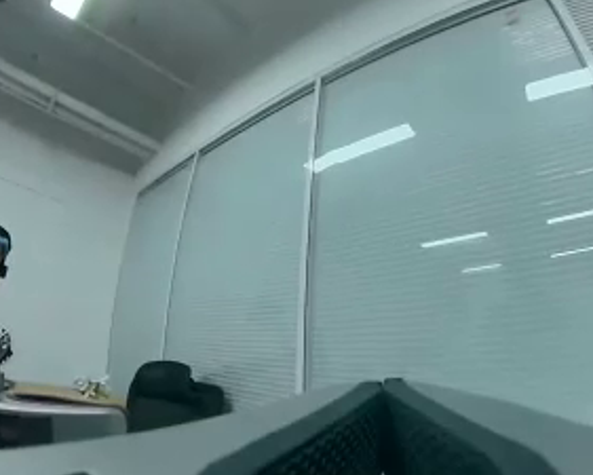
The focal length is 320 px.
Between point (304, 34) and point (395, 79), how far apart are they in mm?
968

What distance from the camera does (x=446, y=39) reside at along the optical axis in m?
1.05

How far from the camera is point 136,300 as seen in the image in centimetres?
231.9

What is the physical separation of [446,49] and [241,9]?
2.07m

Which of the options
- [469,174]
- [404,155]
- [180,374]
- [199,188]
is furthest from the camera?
[199,188]

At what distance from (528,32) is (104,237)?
326.0cm

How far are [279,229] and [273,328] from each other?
1.356 ft

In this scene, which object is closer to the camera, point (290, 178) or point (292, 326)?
point (292, 326)

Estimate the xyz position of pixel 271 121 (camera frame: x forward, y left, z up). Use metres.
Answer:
(1.723, 0.154, 0.631)

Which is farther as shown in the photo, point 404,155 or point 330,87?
point 330,87

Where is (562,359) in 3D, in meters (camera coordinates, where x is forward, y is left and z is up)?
(0.549, -0.596, -0.300)

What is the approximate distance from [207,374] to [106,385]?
571 millimetres

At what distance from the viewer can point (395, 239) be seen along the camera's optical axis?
3.192ft

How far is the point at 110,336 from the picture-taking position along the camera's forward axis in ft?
8.38

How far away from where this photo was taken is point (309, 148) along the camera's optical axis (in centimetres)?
141.2

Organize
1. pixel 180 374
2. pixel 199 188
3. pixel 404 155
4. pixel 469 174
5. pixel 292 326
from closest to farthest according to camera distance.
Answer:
pixel 469 174, pixel 404 155, pixel 292 326, pixel 180 374, pixel 199 188

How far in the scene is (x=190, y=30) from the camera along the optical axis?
2625 millimetres

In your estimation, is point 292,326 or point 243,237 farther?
point 243,237

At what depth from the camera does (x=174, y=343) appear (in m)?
1.78

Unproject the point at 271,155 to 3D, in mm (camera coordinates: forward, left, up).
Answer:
(1614, 136, 413)

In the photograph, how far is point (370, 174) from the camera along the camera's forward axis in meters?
1.12

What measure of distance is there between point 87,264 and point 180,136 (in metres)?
1.32

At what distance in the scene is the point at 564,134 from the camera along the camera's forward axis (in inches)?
25.93
